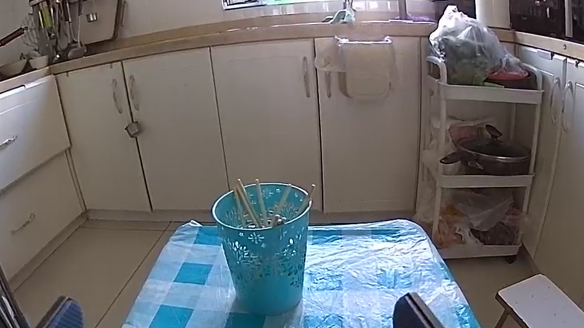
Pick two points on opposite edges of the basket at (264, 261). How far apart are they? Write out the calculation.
Physical span ≈ 10.9 cm
Edge pixels: (225, 255), (306, 248)
Apparent span = sqrt((306 - 225)^2 + (255 - 248)^2) = 81 px
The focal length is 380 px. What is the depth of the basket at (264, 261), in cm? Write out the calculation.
Distance from the camera = focal length * physical span / apparent span = 380 * 10.9 / 81 = 51.1 cm
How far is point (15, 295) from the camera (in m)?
1.302
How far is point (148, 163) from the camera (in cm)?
159.0
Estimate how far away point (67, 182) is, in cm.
165.2
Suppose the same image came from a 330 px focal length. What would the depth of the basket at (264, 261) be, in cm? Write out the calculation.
Distance from the camera = focal length * physical span / apparent span = 330 * 10.9 / 81 = 44.4 cm
